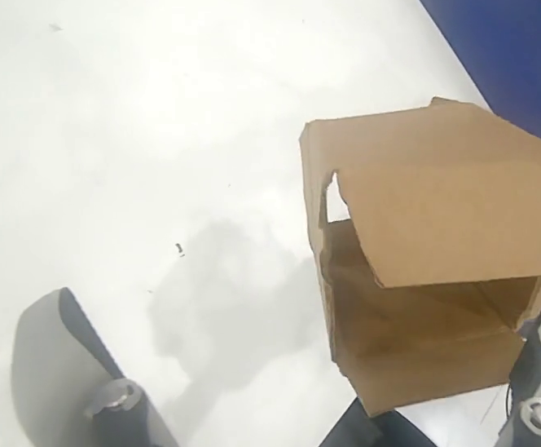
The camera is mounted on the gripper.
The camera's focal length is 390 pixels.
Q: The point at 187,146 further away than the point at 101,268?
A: yes
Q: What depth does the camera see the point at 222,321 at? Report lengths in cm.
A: I'd estimate 33.5 centimetres.
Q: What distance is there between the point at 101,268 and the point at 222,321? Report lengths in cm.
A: The distance is about 10.1 centimetres.
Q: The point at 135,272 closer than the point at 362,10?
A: yes
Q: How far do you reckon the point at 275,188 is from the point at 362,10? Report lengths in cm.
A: approx 30.1 centimetres
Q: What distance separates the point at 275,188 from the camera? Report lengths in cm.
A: Approximately 40.0 centimetres.
